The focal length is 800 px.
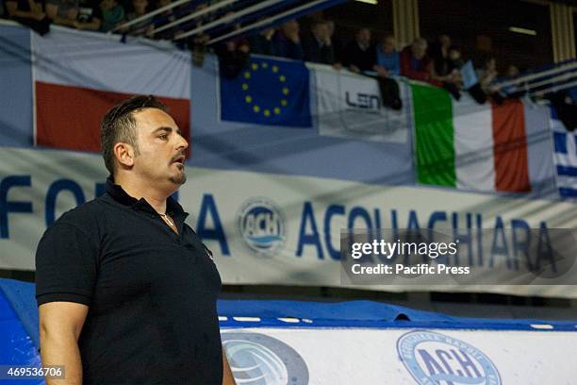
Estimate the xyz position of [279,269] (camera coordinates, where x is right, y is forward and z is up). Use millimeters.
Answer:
(-94, 8445, -811)

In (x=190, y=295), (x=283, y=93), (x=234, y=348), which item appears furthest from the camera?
(x=283, y=93)

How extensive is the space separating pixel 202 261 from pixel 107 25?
6.25 m

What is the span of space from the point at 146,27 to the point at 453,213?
442 cm

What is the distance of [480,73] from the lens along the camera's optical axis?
11.8m

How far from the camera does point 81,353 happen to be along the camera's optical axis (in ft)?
6.66

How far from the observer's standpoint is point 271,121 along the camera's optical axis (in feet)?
28.5

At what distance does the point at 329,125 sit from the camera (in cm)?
916

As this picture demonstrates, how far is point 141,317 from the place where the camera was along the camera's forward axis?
2057 millimetres

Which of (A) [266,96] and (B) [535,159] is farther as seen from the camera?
(B) [535,159]

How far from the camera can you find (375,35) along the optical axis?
12.5 m

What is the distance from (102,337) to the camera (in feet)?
6.69

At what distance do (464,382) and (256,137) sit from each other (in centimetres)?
486

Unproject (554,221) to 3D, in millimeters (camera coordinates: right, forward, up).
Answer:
(3613, 10859, -390)

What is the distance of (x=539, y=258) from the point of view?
10.5 meters

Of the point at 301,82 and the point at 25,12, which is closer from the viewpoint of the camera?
the point at 25,12

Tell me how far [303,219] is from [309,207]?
0.17 metres

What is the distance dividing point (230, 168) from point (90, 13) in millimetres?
2084

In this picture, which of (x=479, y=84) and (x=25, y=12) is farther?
(x=479, y=84)

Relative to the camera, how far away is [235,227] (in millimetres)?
8258

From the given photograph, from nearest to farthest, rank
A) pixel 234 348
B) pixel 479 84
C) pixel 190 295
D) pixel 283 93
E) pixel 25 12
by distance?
pixel 190 295 < pixel 234 348 < pixel 25 12 < pixel 283 93 < pixel 479 84

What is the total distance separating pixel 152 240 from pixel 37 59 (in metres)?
5.71

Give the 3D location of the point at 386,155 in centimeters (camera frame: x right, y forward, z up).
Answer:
(116, 953, 44)
